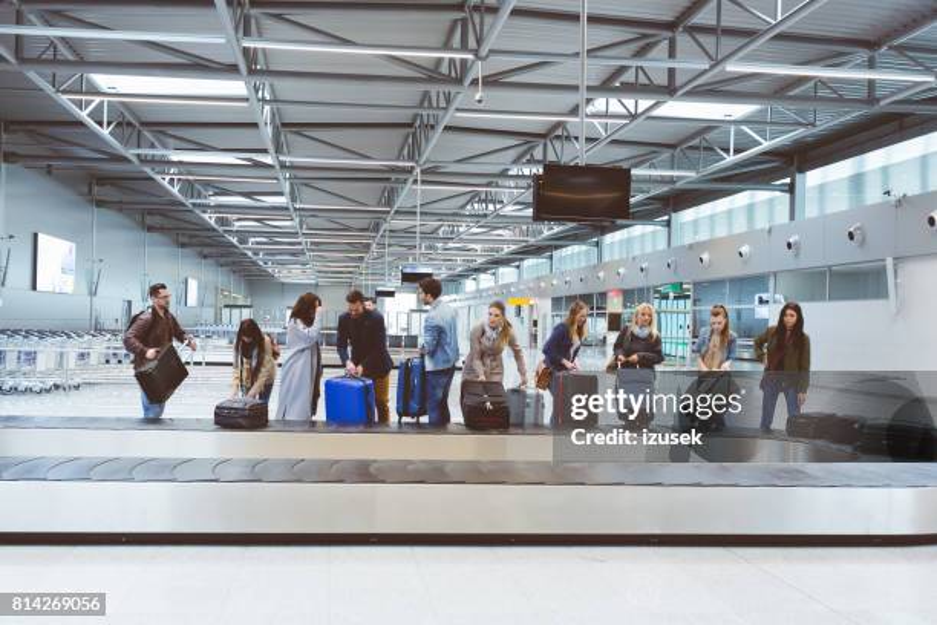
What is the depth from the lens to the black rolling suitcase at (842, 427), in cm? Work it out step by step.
Opposite edges: (819, 426), (864, 432)
Real size parallel to the image plane ≈ 35.5 cm
Size in the image = √((864 − 819)² + (432 − 426)²) = 45 px
Focal length ≈ 810 px
Distance = focal length × real size / size in the image = 810 × 35.5 / 45 = 639.0 cm
